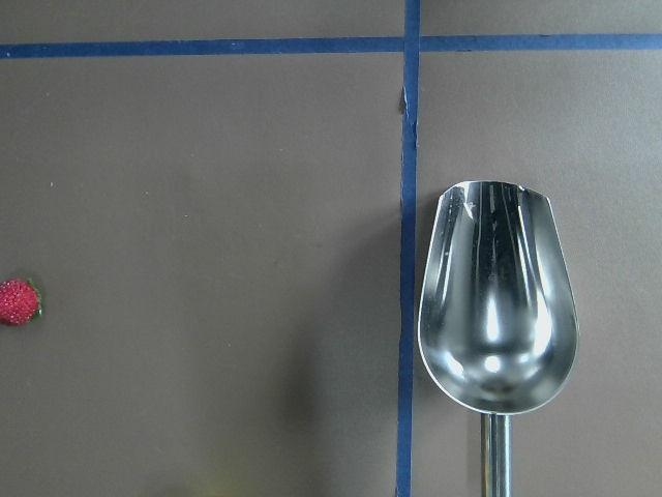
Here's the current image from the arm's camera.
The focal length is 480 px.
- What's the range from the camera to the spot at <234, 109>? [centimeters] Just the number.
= 33.6
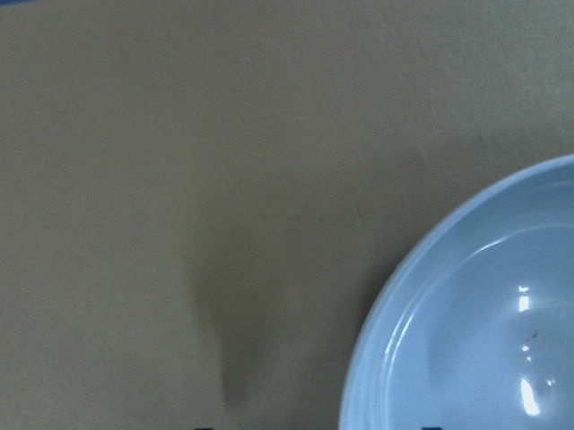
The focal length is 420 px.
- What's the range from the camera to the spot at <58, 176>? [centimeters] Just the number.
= 14.5
